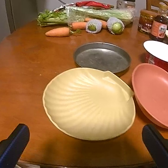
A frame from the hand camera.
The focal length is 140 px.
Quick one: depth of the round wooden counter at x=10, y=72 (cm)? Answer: around 30.4 centimeters
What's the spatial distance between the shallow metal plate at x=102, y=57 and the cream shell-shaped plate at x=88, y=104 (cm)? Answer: around 16.5 centimeters
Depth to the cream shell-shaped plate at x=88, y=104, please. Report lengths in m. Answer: around 0.230 meters
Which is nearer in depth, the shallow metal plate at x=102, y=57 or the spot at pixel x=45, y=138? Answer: the spot at pixel x=45, y=138
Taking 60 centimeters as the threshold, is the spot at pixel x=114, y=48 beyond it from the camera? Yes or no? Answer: no
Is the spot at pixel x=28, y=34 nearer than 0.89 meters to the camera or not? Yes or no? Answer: yes
